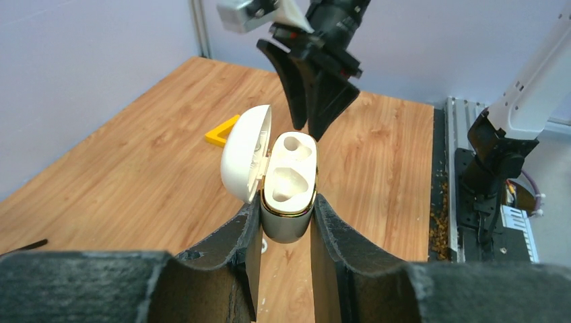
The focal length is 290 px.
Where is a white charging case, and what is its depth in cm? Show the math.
Location: (284, 168)
Opposite edges: (227, 139), (313, 204)
Span in pixels = sqrt((313 - 227)**2 + (204 - 139)**2) = 108 px
Physical span ~ 4.2 cm
Distance from the camera = focal length * physical span / span in pixels = 290 * 4.2 / 108 = 11.3 cm
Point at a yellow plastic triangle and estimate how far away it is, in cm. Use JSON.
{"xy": [215, 136], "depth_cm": 61.2}
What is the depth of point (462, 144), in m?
0.63
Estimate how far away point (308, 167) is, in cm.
12.7
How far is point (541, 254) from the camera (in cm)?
45.5
